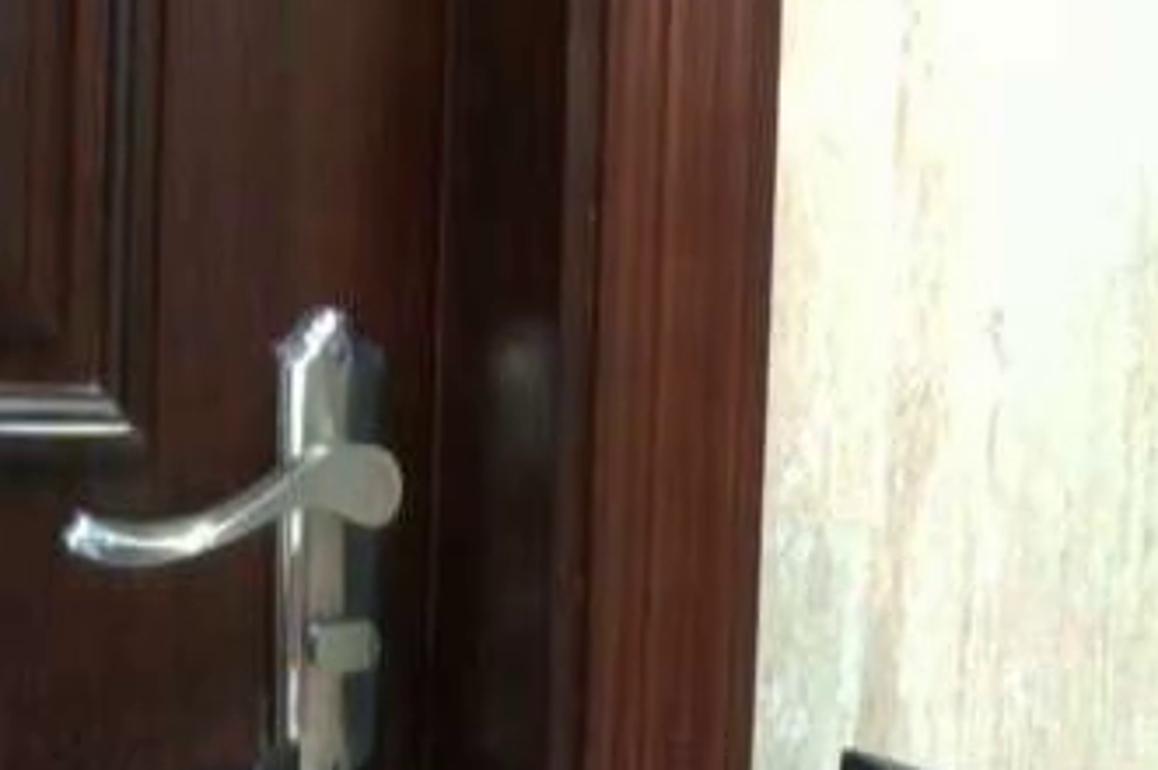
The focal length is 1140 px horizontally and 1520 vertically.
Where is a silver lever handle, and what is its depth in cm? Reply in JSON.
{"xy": [348, 477], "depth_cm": 41.8}
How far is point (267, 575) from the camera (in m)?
0.439
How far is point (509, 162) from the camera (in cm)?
42.4
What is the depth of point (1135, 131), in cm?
52.3
